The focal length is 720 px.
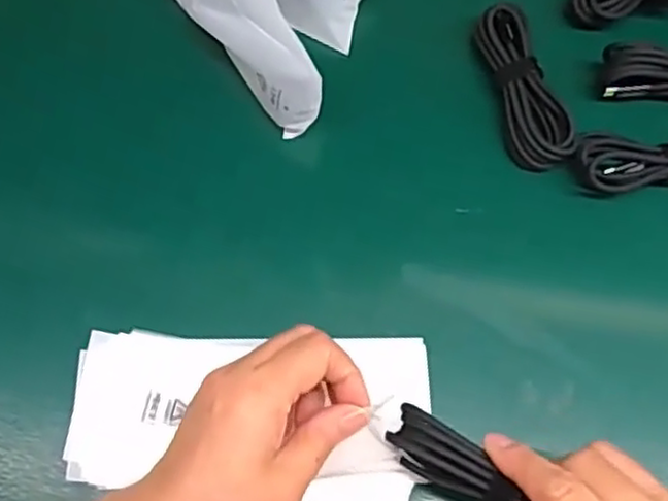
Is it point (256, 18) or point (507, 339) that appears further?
point (256, 18)

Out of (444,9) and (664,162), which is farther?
(444,9)

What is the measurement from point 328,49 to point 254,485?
28.2 cm

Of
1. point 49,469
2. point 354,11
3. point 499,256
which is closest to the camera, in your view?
point 49,469

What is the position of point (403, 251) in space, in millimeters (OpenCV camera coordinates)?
(40, 0, 416)

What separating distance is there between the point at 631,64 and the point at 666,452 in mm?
217

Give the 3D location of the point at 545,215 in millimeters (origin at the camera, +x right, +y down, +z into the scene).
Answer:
(121, -20, 420)

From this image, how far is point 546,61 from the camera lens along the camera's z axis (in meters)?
0.482

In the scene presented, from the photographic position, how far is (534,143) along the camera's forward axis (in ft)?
1.399

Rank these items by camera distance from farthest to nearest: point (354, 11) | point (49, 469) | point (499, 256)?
point (354, 11) → point (499, 256) → point (49, 469)

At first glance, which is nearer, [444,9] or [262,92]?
[262,92]

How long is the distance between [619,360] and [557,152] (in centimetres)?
12.2

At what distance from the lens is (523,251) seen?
1.358 ft

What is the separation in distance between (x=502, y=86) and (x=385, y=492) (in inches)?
9.66

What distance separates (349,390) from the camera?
336 mm

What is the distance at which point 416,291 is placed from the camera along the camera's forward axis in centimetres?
40.5

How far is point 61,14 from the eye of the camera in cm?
104.0

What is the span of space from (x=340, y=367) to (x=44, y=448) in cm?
16.6

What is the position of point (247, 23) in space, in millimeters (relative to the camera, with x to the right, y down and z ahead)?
(-52, -137, 434)

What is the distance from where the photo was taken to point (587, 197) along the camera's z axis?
0.426 m

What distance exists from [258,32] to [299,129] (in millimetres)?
62

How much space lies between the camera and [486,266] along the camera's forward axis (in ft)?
1.348

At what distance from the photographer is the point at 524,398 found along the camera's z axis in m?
0.385
